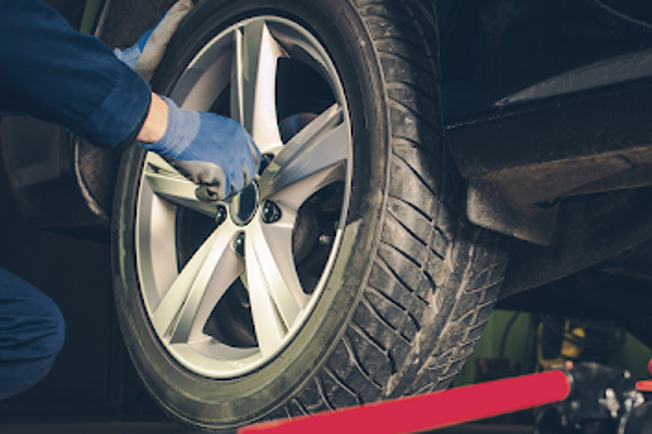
Which would the camera see as farther away: the red floor jack near (621, 416) or the alloy wheel rim near (261, 220)?
[A] the alloy wheel rim [B] the red floor jack
[A] the alloy wheel rim
Please tell me how long the alloy wheel rim near (261, 220) is.
[A] 0.25m [B] 0.49m
[B] 0.49m
Distance of the blue glove near (207, 150) from the lens?
[A] 1.20m [B] 0.85m [C] 0.60m
[A] 1.20m
